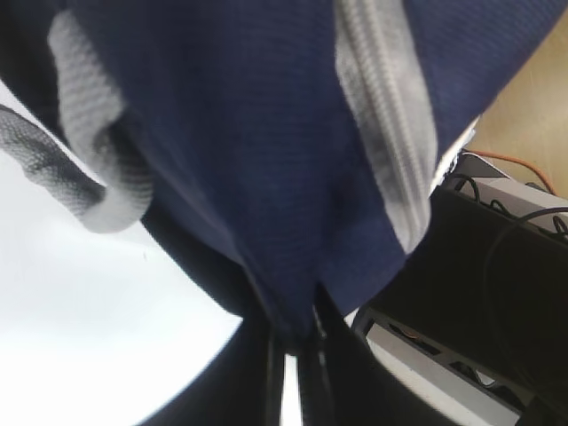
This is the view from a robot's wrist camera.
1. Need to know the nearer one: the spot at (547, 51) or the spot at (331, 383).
spot at (331, 383)
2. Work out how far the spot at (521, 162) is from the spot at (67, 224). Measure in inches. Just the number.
39.0
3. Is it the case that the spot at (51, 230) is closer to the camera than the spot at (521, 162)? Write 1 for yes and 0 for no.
1
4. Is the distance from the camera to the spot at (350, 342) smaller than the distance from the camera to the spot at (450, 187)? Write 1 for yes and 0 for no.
1
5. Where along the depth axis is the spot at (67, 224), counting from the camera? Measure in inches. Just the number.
11.6
